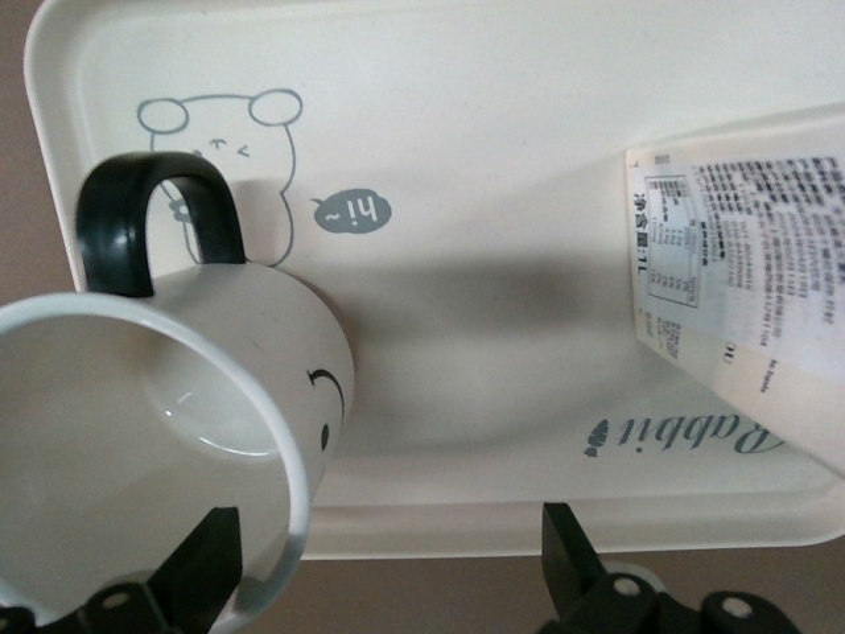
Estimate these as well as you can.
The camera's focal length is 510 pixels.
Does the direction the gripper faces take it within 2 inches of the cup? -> no
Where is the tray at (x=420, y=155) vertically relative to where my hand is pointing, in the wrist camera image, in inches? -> up 4.7 inches
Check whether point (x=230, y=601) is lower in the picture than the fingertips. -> yes
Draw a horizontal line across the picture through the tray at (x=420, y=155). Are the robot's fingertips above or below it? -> below
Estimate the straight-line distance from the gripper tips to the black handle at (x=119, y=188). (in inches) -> ~4.8 inches
